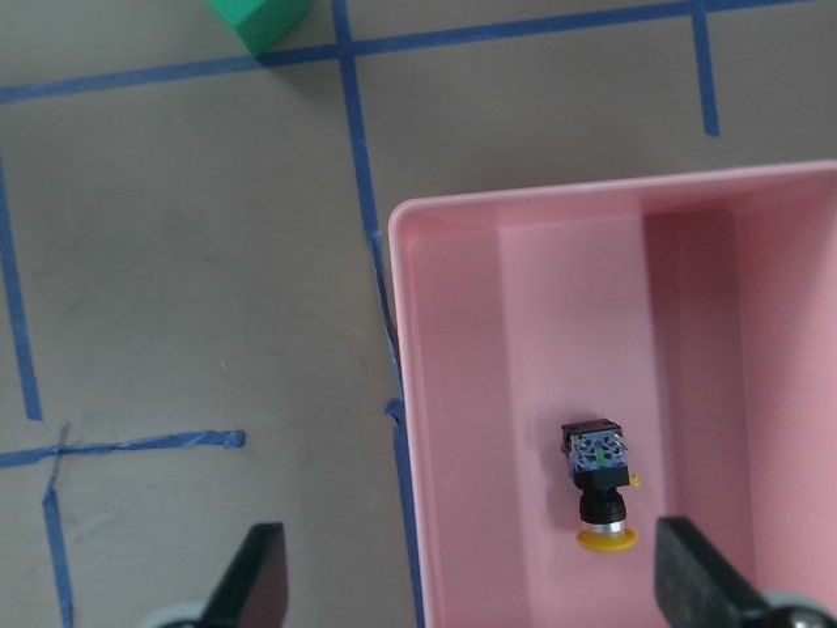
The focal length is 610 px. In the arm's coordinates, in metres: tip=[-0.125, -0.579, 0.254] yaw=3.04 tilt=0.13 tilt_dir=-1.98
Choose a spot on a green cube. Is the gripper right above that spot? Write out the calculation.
Green cube: at (259, 22)
Where the gripper would land: (428, 410)
Offset right in the image ≈ -0.097 m
Offset up in the image ≈ 0.237 m
Image right, in the arm's axes = (cos(yaw), sin(yaw)) = (cos(3.04), sin(3.04)) = (-0.995, 0.101)
Image up, in the arm's axes = (-sin(yaw), cos(yaw)) = (-0.101, -0.995)
Move = offset right × image right + offset up × image up = -0.097 × (-0.995, 0.101) + 0.237 × (-0.101, -0.995) = (0.073, -0.246) m
Goal = tip + move = (-0.125, -0.579) + (0.073, -0.246) = (-0.052, -0.825) m
Distance to move = √(0.073² + (-0.246)²) = 0.257 m
Lined up (within 0.02 m)? 0.257 ≥ 0.02, so no
